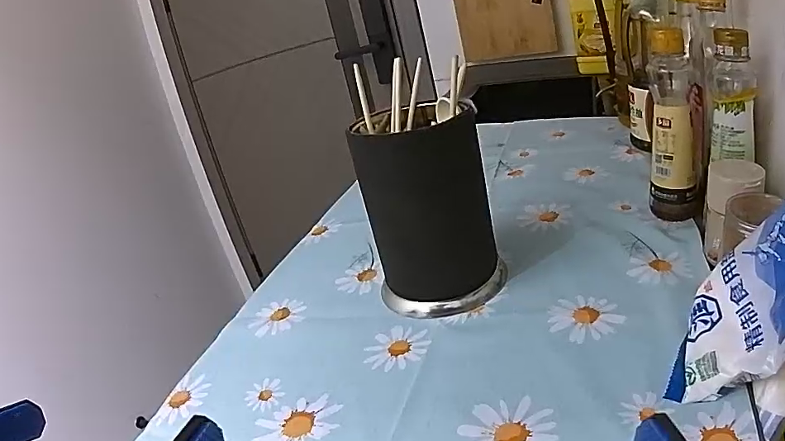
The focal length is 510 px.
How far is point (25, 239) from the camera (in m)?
1.105
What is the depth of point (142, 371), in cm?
153.1
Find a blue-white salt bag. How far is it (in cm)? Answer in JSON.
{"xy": [771, 287], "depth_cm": 26.7}
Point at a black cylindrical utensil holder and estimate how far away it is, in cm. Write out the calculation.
Position in the image: (425, 211)
Opposite edges: (369, 222), (487, 200)
Apparent size = √((487 − 369)² + (222 − 200)²) = 120 px
Actual size ≈ 10.0 cm
Distance = focal length × actual size ÷ apparent size = 510 × 10.0 ÷ 120 = 42.5 cm
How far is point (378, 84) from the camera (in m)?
1.412
